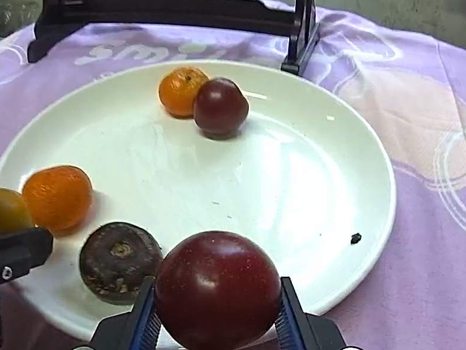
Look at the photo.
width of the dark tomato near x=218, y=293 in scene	3 cm
